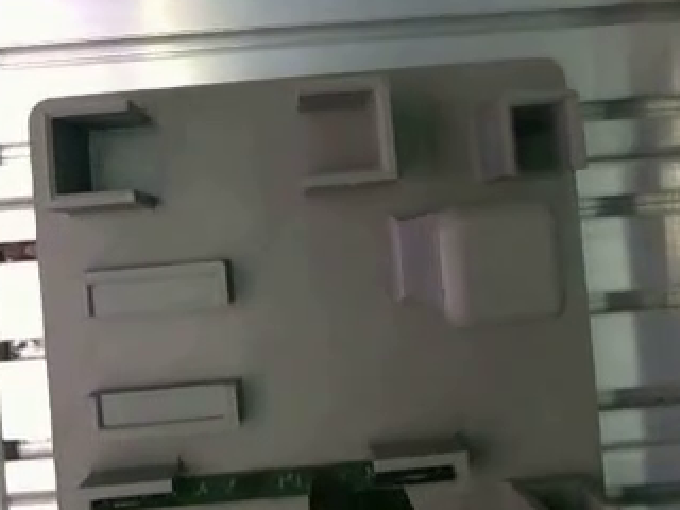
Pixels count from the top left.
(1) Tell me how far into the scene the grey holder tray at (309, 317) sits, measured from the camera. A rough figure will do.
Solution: About 34 centimeters
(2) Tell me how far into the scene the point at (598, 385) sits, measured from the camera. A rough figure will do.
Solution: About 35 centimeters
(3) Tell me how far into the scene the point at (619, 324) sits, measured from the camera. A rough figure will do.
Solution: About 35 centimeters
